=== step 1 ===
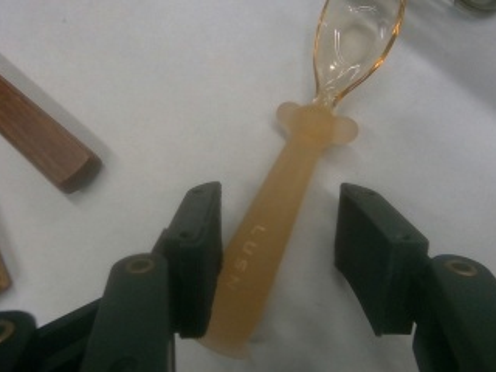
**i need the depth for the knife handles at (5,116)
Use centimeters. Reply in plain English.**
About 11.6 centimetres from the camera.

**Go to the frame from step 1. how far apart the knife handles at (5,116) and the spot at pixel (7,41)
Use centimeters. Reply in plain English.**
About 4.2 centimetres apart.

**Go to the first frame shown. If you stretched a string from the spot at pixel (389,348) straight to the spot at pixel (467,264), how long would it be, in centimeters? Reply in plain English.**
Around 5.1 centimetres, point to point.

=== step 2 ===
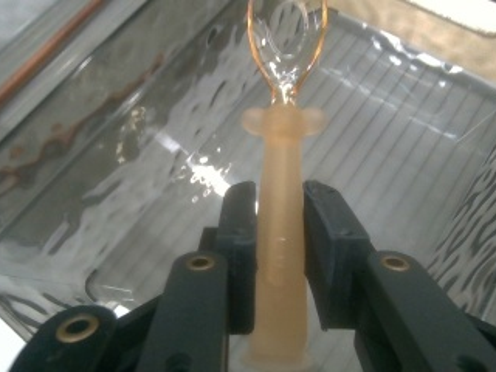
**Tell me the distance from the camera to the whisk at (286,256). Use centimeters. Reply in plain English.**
Approximately 7.9 centimetres.

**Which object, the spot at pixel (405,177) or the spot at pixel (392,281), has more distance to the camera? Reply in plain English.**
I'd go with the spot at pixel (405,177).

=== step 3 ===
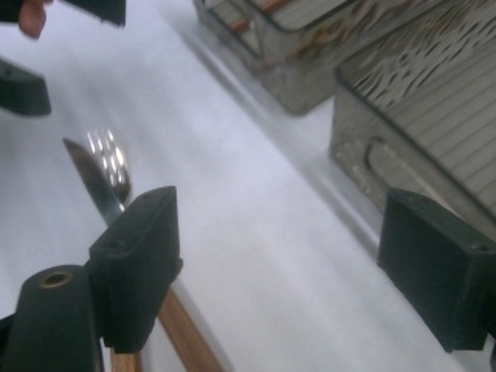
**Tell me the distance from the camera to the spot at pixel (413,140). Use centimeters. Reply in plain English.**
Its depth is about 14.1 centimetres.

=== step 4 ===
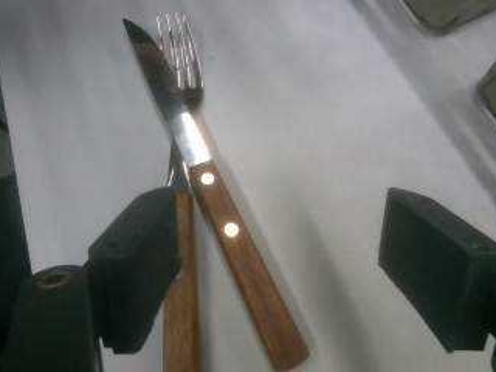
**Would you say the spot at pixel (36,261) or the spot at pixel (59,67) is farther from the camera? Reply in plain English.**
The spot at pixel (59,67) is the more distant one.

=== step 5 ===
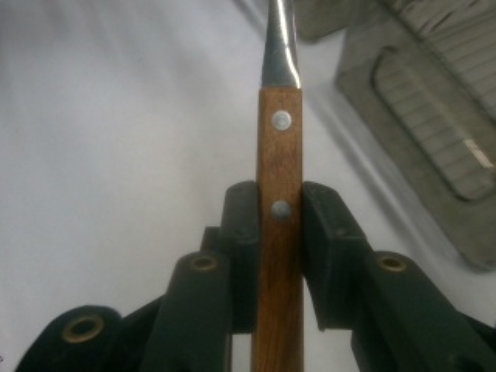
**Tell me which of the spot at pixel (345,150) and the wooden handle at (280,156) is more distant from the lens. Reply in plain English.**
The spot at pixel (345,150) sits farther back.

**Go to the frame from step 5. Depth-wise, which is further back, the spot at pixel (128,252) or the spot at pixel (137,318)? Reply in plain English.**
the spot at pixel (128,252)

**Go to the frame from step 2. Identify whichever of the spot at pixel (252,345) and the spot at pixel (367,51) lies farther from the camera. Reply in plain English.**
It's the spot at pixel (367,51).

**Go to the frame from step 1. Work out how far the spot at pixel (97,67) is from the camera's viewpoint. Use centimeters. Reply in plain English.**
Around 13.0 centimetres.

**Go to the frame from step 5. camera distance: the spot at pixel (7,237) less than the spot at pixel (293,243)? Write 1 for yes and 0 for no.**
0

